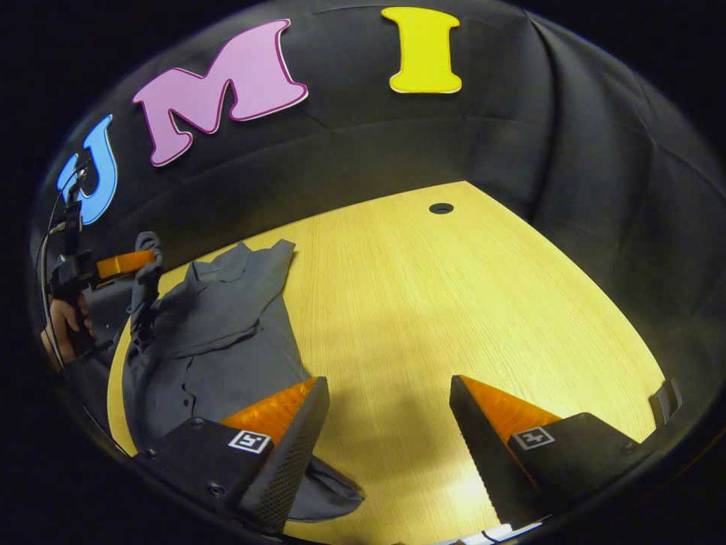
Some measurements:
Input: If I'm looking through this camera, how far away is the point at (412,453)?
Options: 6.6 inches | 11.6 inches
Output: 6.6 inches
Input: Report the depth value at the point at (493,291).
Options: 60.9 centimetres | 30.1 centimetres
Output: 30.1 centimetres
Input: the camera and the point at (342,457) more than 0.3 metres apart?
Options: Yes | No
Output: No
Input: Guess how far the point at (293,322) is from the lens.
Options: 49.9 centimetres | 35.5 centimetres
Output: 35.5 centimetres
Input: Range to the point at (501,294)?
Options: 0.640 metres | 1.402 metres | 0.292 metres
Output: 0.292 metres
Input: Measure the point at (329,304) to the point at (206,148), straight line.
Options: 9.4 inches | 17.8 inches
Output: 17.8 inches
